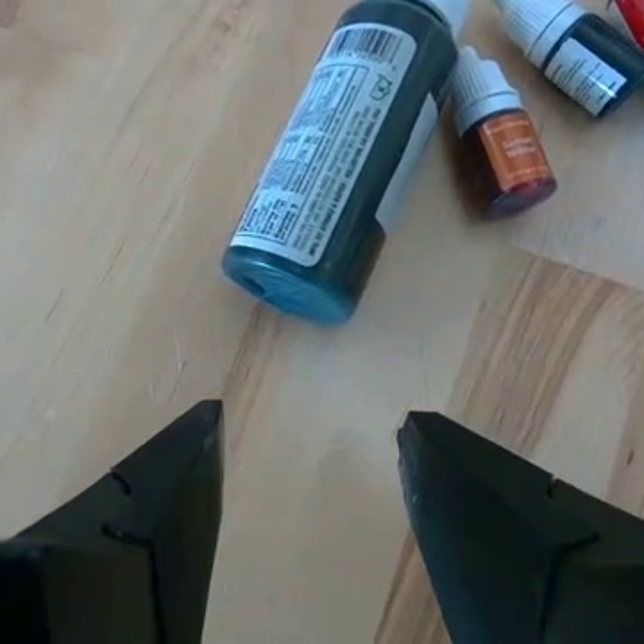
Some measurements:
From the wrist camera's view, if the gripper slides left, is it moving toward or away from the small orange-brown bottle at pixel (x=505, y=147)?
away from
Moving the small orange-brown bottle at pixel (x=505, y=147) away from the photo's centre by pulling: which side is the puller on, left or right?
right
